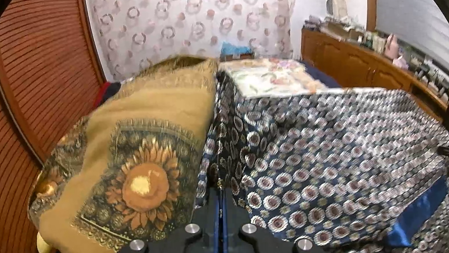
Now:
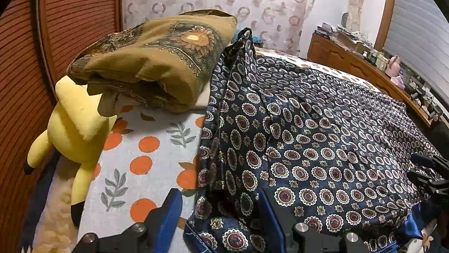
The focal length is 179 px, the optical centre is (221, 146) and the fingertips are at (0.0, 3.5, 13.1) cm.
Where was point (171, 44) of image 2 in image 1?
[110, 220]
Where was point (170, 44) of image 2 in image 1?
[108, 223]
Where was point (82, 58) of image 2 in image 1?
[35, 203]
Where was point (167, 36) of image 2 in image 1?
[105, 180]
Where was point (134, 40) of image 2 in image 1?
[82, 156]
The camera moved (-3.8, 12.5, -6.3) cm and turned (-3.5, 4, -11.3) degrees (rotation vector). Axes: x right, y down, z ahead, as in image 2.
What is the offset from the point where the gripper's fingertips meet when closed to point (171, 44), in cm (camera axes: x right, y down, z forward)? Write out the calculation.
Match in image 1: (110, 220)
Lens distortion: too large to triangulate
Depth ≈ 15.2 cm
Right of the camera ≈ -4.9 cm
Down from the camera ≈ -10.1 cm
From the fingertips = (right, down, depth) − fingertips = (-4.9, -10.1, 15.2) − (0.0, 3.5, 13.1) = (-4.9, -13.6, 2.1) cm
If I closed now, would that point be between the fingertips? no
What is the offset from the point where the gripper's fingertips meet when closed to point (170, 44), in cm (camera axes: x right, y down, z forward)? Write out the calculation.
Match in image 1: (108, 223)
Lens distortion: too large to triangulate
Depth ≈ 15.1 cm
Right of the camera ≈ -5.0 cm
Down from the camera ≈ -10.0 cm
From the fingertips = (right, down, depth) − fingertips = (-5.0, -10.0, 15.1) − (0.0, 3.5, 13.1) = (-5.0, -13.5, 2.0) cm
If I closed now, would that point be between the fingertips? no
